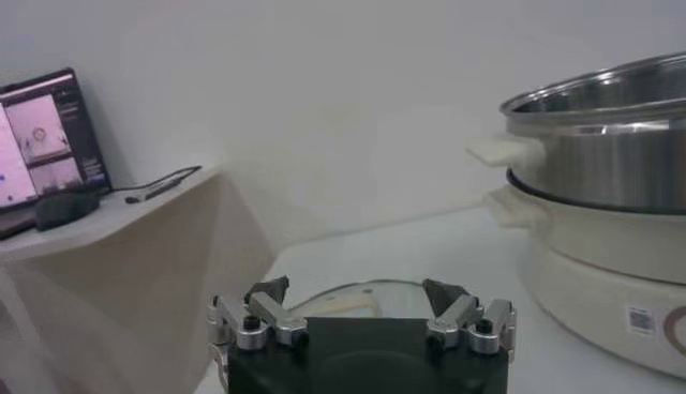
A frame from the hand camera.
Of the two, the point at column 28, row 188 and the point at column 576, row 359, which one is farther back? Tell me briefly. Looks like the point at column 28, row 188.
